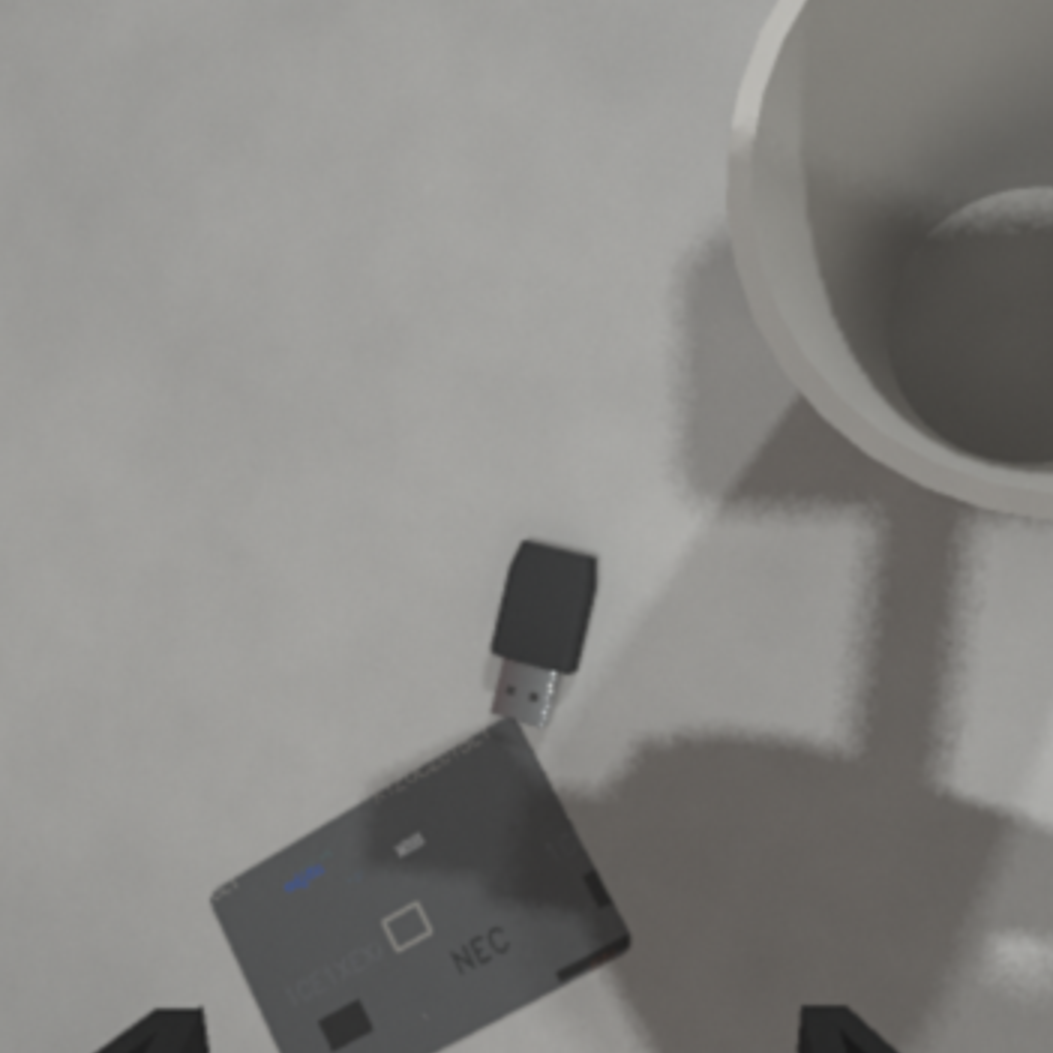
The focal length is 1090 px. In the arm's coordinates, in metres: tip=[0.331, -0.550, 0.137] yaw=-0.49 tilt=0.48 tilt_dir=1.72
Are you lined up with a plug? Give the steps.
Plug: pixel (541, 628)
Spot straight below the gripper: (704, 821)
Offset right in the image ~ -0.033 m
Offset up in the image ~ 0.038 m
Image right, in the arm's axes = (cos(yaw), sin(yaw)) = (cos(-0.49), sin(-0.49)) = (0.882, -0.471)
Image up, in the arm's axes = (-sin(yaw), cos(yaw)) = (0.471, 0.882)
Move = offset right * image right + offset up * image up = -0.033 * (0.882, -0.471) + 0.038 * (0.471, 0.882) = (-0.011, 0.049) m
Goal = tip + move = (0.331, -0.550) + (-0.011, 0.049) = (0.320, -0.501) m
Distance to move = sqrt((-0.011)**2 + 0.049**2) = 0.050 m
Lined up (within 0.02 m)? 0.050 >= 0.02, so no
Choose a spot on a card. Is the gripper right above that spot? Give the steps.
Card: pixel (418, 916)
Spot straight below the gripper: (704, 821)
Offset right in the image ~ -0.062 m
Offset up in the image ~ -0.025 m
Image right, in the arm's axes = (cos(yaw), sin(yaw)) = (cos(-0.49), sin(-0.49)) = (0.882, -0.471)
Image up, in the arm's axes = (-sin(yaw), cos(yaw)) = (0.471, 0.882)
Move = offset right * image right + offset up * image up = -0.062 * (0.882, -0.471) + (-0.025) * (0.471, 0.882) = (-0.066, 0.007) m
Goal = tip + move = (0.331, -0.550) + (-0.066, 0.007) = (0.265, -0.543) m
Distance to move = sqrt((-0.066)**2 + 0.007**2) = 0.066 m
Lined up (within 0.02 m)? 0.066 >= 0.02, so no
